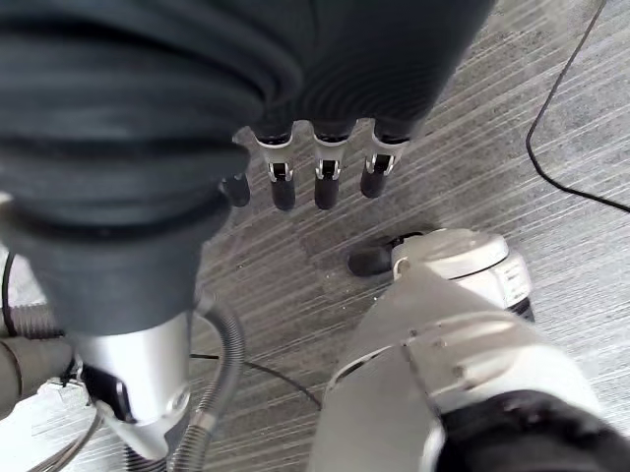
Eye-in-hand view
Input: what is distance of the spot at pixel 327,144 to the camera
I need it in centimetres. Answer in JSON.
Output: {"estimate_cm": 16.2}
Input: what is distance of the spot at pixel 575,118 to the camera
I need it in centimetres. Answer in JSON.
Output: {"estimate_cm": 51.3}
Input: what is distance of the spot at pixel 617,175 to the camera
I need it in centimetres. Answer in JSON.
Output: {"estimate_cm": 51.0}
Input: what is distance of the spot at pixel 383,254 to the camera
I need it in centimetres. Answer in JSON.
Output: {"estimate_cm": 63.2}
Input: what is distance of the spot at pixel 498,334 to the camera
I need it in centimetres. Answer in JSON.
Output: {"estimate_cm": 14.4}
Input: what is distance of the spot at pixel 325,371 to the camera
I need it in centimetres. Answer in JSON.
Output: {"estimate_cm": 71.2}
